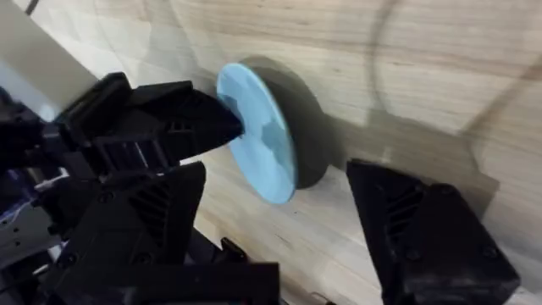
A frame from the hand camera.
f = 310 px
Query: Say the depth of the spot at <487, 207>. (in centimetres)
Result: 15.8cm
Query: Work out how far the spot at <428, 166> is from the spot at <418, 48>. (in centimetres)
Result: 6.4cm
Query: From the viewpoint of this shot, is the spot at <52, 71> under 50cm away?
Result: Yes
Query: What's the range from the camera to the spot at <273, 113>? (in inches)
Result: 7.7in
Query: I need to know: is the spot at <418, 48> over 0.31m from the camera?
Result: No
